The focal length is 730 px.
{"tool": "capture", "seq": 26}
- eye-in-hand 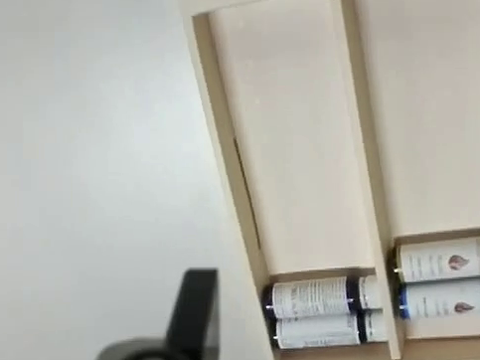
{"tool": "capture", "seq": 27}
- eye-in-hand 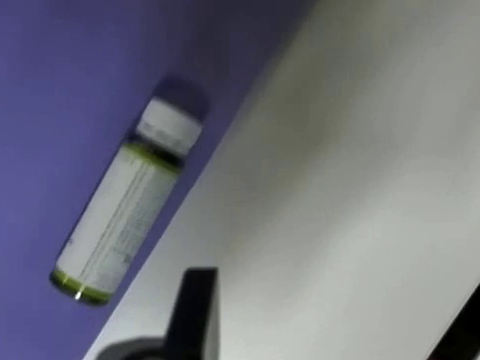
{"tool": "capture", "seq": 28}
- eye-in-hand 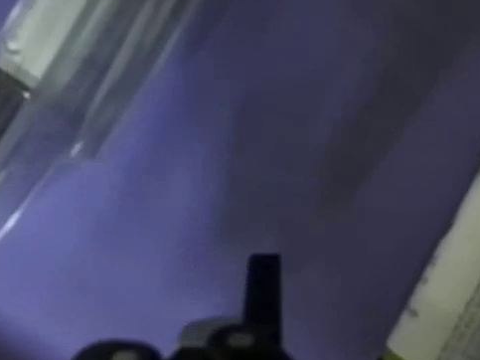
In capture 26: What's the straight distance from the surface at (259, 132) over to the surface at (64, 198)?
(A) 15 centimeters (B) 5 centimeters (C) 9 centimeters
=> A
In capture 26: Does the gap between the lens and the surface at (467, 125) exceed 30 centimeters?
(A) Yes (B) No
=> A
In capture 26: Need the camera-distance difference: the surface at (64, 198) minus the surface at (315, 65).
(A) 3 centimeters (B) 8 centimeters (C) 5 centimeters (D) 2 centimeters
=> B
